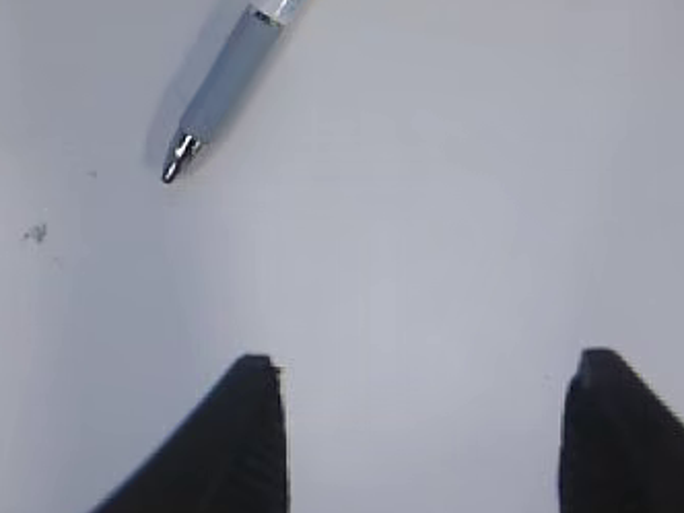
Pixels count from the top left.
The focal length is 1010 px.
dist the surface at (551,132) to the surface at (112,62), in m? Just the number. 0.129
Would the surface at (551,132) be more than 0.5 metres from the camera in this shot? No
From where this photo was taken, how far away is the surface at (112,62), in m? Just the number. 0.290
